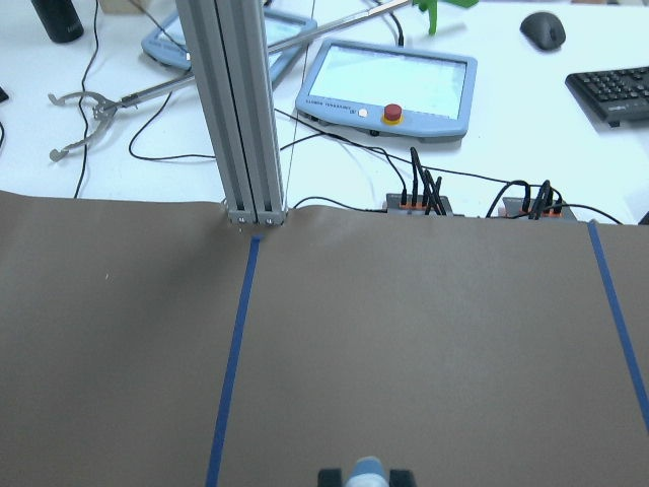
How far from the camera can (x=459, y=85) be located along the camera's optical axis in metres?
0.839

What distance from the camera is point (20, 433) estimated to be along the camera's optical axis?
43.4 cm

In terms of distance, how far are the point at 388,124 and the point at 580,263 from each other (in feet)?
1.236

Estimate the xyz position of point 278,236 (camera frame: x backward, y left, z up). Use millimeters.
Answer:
(-558, 55, 6)

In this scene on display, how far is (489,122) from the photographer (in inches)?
32.67

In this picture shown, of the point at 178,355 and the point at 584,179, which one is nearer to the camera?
the point at 178,355

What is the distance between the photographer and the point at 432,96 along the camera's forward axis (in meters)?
0.823

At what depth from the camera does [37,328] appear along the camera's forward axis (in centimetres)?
49.6

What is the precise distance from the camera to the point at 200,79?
0.408 m

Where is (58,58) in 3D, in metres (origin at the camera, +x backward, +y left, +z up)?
(-0.949, 0.542, 0.374)

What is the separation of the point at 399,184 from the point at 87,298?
0.472 metres

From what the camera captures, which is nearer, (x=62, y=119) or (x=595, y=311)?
(x=595, y=311)

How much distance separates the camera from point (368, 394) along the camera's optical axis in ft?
1.481

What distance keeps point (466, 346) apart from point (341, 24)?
67.2 cm

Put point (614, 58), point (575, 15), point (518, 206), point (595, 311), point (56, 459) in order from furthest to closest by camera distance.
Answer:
point (575, 15) > point (614, 58) > point (518, 206) > point (595, 311) > point (56, 459)

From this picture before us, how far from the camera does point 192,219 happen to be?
57.6 centimetres

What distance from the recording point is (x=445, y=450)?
1.382 feet

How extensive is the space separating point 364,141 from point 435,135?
0.389 feet

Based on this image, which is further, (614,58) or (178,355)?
(614,58)

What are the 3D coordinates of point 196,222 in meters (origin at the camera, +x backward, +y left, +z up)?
(-0.572, 0.157, 0.023)

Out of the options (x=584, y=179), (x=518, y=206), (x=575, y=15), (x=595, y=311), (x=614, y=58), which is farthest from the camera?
(x=575, y=15)

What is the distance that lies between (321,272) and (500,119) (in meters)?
0.507

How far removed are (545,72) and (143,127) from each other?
2.512ft
